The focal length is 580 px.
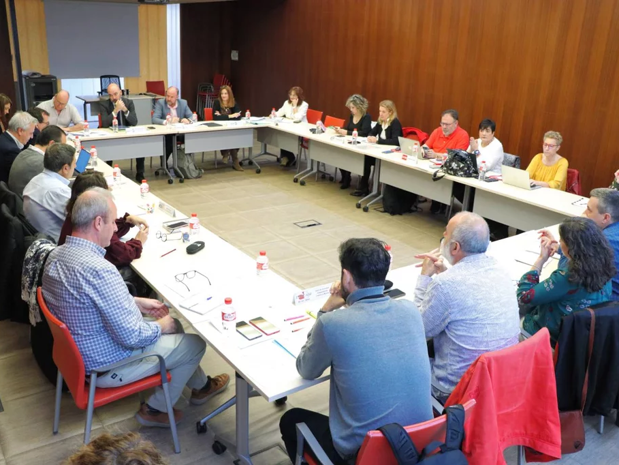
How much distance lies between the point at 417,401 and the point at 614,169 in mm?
5870

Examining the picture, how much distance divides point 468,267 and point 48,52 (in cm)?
1121

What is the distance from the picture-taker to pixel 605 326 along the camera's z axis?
2.87 metres

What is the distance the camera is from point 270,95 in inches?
483

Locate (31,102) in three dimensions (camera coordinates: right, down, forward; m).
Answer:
(-5.06, -2.36, 10.67)

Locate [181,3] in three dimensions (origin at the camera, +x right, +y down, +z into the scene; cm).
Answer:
(-260, -466, 1189)

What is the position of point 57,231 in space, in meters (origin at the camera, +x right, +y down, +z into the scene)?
(-1.79, -0.01, 4.16)

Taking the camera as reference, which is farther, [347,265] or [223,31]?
[223,31]

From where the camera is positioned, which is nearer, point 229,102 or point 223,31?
point 229,102

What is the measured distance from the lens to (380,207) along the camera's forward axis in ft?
24.5

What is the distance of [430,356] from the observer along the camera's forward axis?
3104mm

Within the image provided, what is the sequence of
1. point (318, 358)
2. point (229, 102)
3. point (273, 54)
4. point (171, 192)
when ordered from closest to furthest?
point (318, 358), point (171, 192), point (229, 102), point (273, 54)

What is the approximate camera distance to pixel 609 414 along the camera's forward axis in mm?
3115

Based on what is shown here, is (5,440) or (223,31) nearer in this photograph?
(5,440)

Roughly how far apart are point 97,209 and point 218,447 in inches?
53.8

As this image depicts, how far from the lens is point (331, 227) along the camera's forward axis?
6.66m

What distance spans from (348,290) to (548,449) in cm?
122

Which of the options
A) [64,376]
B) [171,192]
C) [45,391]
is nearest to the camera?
[64,376]

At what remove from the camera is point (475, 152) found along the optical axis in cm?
643

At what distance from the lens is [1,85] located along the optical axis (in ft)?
34.7

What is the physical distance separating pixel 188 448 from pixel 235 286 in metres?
0.91

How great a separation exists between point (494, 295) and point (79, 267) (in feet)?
6.19

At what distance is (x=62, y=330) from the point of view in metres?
2.55
